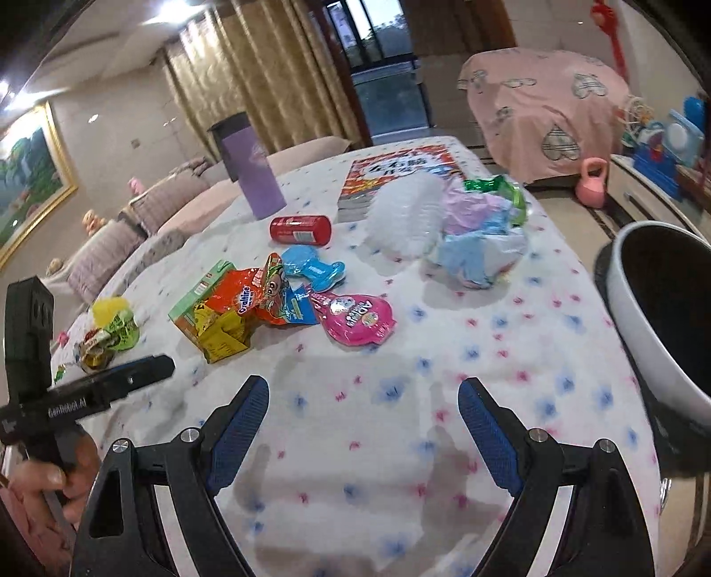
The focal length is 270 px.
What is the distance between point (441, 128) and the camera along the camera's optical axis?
2809 millimetres

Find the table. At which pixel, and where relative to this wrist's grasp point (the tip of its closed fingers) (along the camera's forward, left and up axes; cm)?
(511, 355), offset (1.8, -9.1, 0.5)

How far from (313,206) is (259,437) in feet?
1.120

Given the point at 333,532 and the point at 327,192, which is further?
the point at 327,192

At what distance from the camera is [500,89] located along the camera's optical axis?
100.4 centimetres

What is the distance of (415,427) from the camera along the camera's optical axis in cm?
13.6

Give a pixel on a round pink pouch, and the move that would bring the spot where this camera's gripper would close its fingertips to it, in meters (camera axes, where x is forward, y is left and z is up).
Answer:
(356, 319), offset (0.062, 0.005, 0.026)

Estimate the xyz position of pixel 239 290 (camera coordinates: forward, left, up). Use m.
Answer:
(0.214, 0.102, 0.012)

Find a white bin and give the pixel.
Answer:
(640, 319)

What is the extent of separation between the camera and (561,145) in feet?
2.798

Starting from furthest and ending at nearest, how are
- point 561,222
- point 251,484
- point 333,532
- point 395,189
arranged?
point 561,222
point 395,189
point 251,484
point 333,532

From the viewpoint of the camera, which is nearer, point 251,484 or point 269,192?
point 251,484

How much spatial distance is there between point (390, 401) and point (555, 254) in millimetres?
181

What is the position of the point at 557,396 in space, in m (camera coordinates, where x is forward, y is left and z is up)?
(0.118, -0.109, -0.051)

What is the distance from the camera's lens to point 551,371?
0.129 meters

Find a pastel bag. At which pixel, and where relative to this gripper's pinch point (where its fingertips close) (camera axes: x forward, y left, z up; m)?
[482,235], offset (0.030, -0.077, 0.081)

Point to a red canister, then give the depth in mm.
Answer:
(301, 230), 305 mm

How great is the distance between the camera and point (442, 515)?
3.80 inches

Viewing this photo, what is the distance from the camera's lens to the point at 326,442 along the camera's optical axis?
0.473ft

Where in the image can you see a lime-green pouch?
(118, 330)

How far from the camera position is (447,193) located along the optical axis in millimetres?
187

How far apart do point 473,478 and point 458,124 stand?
3680mm

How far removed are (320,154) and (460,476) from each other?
1844 mm
